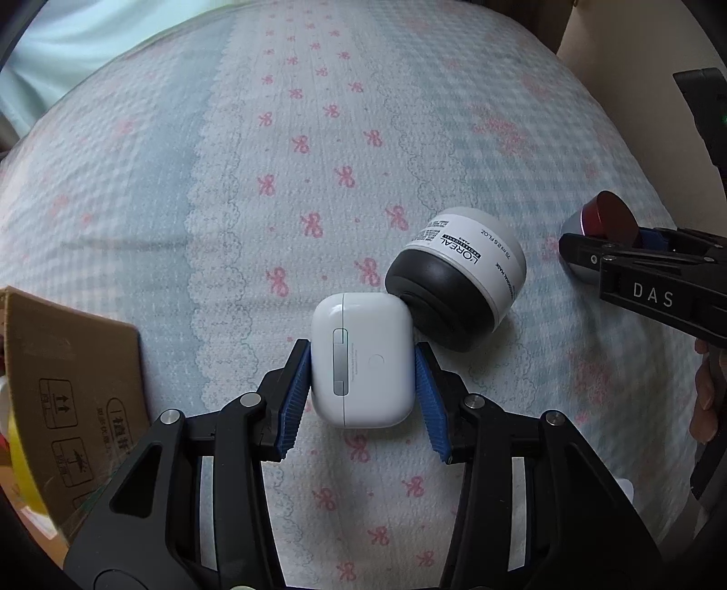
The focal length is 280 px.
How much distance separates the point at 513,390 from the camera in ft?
0.429

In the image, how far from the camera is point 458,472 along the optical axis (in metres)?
0.118

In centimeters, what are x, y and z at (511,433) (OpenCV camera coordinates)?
(4.2, 4.4, 6.3)

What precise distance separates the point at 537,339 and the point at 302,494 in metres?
0.157

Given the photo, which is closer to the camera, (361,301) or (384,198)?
(361,301)

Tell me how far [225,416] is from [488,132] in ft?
0.764

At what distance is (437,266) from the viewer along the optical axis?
100mm

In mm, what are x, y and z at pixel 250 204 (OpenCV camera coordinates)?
(-67, -43, 152)

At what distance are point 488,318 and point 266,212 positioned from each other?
0.418 feet

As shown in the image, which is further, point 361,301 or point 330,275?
point 330,275

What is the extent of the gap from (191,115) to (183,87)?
0.066 metres

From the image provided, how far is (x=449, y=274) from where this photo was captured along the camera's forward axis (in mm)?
97

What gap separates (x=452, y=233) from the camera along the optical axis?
10.3 centimetres

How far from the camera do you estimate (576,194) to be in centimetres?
16.9

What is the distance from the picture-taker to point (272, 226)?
0.149m

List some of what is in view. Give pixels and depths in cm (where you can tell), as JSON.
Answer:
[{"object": "red round tin", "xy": [611, 215]}, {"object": "bedspread", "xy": [281, 181], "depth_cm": 15.7}, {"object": "cardboard box", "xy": [68, 372]}]

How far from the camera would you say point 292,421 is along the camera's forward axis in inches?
3.08
